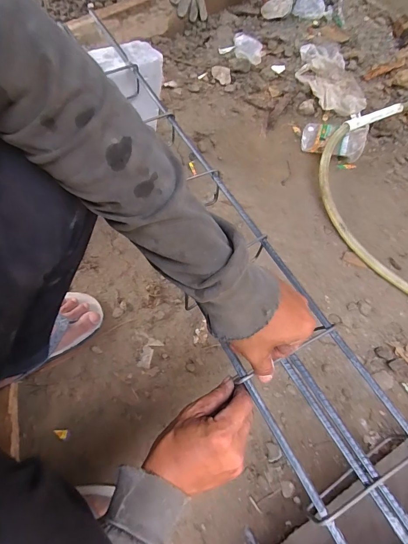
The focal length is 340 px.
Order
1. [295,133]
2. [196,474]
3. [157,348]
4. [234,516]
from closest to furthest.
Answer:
1. [196,474]
2. [234,516]
3. [157,348]
4. [295,133]

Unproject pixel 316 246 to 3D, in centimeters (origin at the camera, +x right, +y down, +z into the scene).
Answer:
(24.2, -5.6, 72.6)

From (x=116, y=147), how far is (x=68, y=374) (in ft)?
1.61

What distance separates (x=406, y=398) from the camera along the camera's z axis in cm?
57.8

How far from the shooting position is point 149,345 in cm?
61.3

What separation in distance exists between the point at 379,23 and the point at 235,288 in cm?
130.7

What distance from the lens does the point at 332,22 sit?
111.0 centimetres

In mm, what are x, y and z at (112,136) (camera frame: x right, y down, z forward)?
(-59, -87, 215)

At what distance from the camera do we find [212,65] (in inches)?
39.15

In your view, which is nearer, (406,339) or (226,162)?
(406,339)

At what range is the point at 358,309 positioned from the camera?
0.66m

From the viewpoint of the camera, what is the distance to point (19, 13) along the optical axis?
0.18 m

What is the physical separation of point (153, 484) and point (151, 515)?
0.03m

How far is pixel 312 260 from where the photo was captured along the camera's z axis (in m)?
0.71

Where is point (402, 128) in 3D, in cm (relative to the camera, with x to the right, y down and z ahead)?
(53.2, -38.5, 90.2)

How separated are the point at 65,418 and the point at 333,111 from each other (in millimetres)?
966

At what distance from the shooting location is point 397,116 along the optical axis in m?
0.89

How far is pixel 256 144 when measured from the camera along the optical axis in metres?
0.87

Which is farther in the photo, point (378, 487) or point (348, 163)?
point (348, 163)

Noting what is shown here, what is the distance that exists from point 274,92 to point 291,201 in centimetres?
38.9

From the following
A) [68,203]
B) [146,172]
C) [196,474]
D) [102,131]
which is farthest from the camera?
[196,474]

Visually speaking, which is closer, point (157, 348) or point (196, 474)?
point (196, 474)

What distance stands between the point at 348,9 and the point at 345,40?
0.623ft
